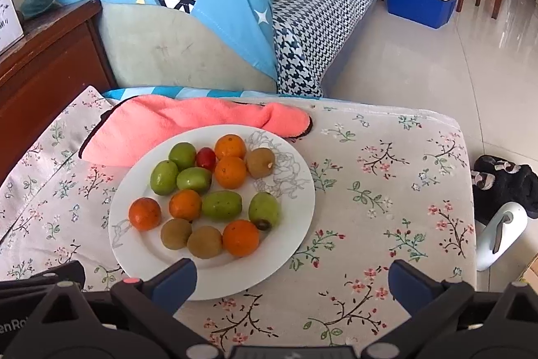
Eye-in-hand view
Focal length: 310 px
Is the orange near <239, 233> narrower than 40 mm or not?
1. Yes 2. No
1.
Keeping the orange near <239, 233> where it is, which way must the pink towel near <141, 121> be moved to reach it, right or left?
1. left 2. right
2.
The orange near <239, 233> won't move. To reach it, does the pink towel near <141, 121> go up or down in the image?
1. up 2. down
2.
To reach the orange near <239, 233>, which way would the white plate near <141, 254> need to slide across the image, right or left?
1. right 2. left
1.
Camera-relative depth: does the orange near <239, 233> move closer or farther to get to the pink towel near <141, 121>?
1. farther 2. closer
1.
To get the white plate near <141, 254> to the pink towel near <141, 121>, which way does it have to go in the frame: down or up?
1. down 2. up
2.
